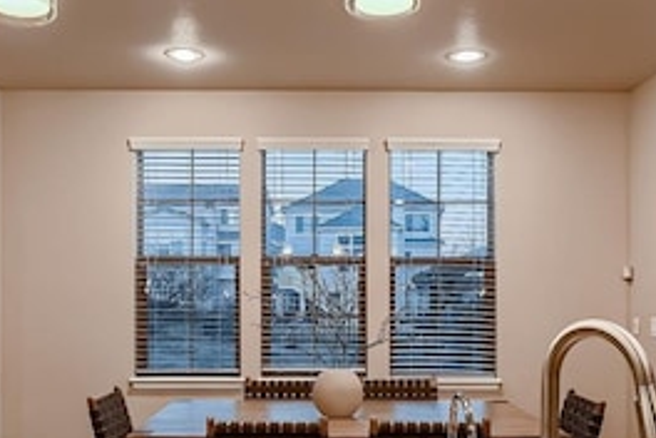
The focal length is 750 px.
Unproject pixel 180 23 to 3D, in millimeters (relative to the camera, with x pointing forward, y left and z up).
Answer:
(3955, 757, 980)

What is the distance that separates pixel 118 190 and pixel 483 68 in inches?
99.7

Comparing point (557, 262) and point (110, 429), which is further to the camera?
point (557, 262)

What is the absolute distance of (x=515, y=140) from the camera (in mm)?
5199

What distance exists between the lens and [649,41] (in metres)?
4.18

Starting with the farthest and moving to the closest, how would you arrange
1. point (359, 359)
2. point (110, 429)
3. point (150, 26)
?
1. point (359, 359)
2. point (150, 26)
3. point (110, 429)

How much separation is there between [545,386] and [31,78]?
15.0 feet

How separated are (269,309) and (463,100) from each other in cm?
194

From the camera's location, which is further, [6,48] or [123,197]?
[123,197]

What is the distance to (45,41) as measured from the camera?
4.23 meters

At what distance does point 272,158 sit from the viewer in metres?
5.21

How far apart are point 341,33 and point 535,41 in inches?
41.7

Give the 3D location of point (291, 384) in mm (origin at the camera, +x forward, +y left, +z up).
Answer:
(4777, 234, -1072)

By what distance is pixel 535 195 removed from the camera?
5.17 meters

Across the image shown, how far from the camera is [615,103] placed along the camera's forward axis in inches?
206

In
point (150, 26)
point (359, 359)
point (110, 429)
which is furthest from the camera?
point (359, 359)

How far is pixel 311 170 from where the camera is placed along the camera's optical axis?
5.20 m

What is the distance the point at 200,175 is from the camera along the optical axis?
17.1ft

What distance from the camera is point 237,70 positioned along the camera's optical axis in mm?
4788

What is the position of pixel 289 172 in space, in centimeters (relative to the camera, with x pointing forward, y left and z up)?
(521, 27, 30)

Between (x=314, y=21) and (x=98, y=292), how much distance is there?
2436 millimetres

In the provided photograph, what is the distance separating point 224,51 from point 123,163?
1.27m

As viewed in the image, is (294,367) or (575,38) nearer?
(575,38)
